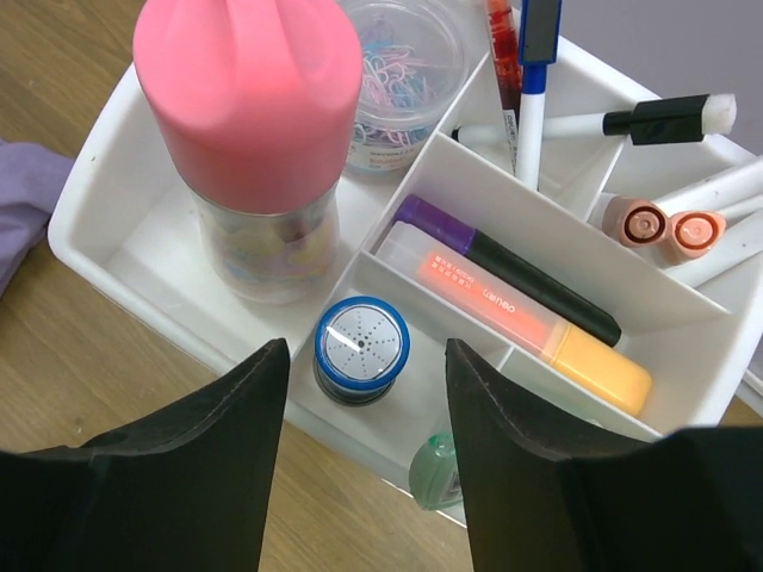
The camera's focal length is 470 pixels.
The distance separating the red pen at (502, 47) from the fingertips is 12.3 centimeters.
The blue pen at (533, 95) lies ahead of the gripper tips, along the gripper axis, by 8.7 centimeters.
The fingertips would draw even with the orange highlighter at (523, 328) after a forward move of 1.9 centimeters.
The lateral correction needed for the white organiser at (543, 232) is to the right.
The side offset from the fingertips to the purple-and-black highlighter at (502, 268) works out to 5.4 centimeters right.
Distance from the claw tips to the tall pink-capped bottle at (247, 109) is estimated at 8.8 centimeters.
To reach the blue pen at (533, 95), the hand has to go right.
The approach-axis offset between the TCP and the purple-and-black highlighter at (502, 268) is 4.7 centimeters.
